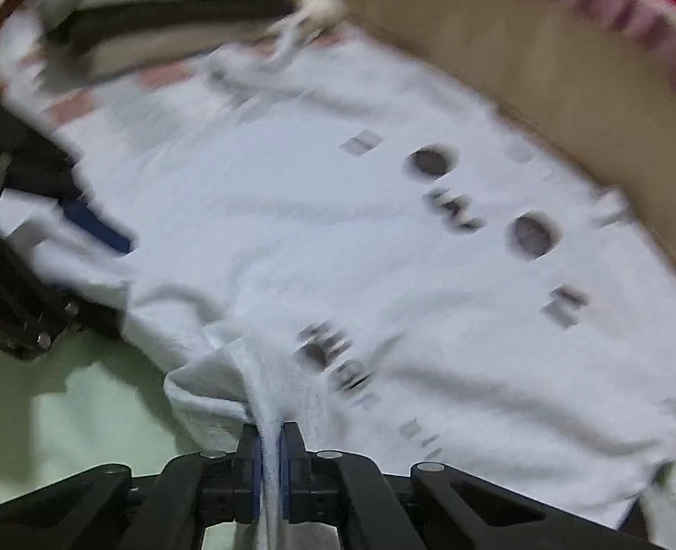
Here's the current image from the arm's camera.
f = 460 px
Q: How far back from the lens is pixel (x=449, y=333)?
A: About 0.314 m.
Q: How far back from the lens is pixel (x=161, y=196)?
A: About 0.372 m.
Q: How far back from the lens is pixel (x=539, y=366)?
A: About 0.308 m.
Q: How far back from the lens is pixel (x=446, y=424)?
A: About 0.273 m.
Q: How far back from the lens is pixel (x=421, y=206)?
A: About 0.399 m.
Q: How far back from the lens is pixel (x=137, y=525)?
A: About 0.061 m.
Q: Looking at this photo, what's the depth of pixel (x=15, y=50)?
A: About 0.584 m.
